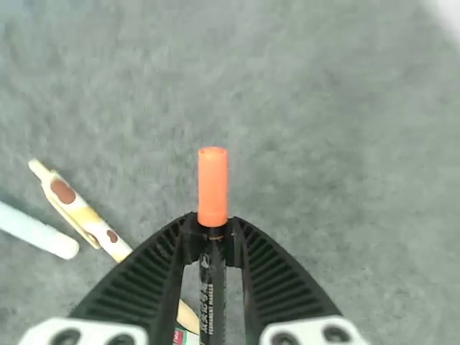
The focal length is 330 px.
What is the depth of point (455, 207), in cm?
28.1
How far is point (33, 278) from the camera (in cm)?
19.7
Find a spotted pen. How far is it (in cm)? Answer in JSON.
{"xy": [80, 213], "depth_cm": 19.8}
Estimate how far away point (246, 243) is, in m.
0.12
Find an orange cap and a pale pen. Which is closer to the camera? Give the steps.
Orange cap: pixel (213, 185), depth ≈ 12.2 cm
Pale pen: pixel (36, 231), depth ≈ 19.1 cm
Compare the depths: 12.2 < 19.1
Answer: orange cap
